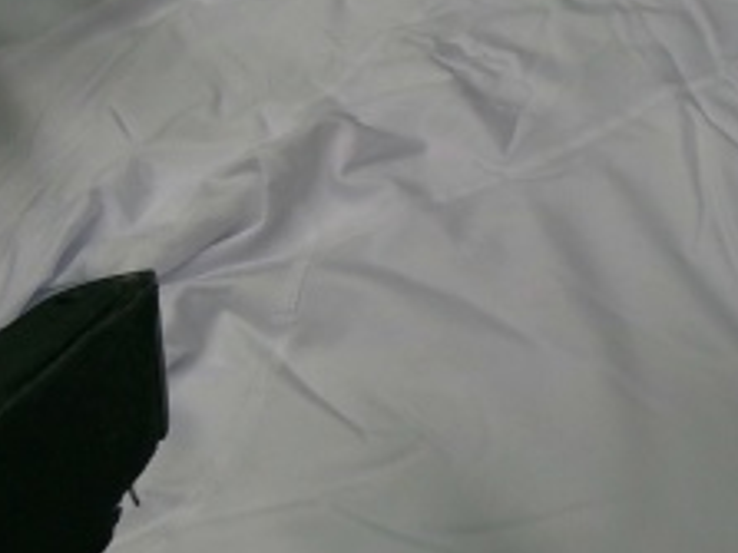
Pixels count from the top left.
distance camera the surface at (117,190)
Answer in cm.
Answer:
28.2 cm.
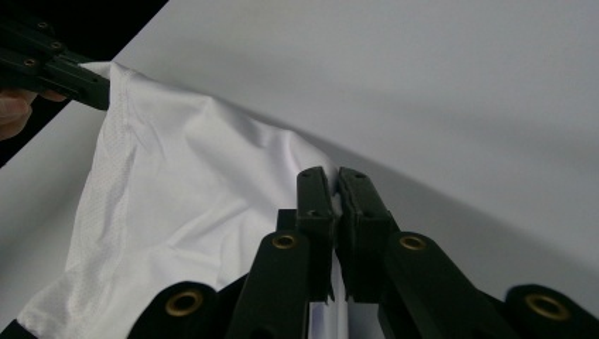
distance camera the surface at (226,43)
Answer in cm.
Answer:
31.7 cm.
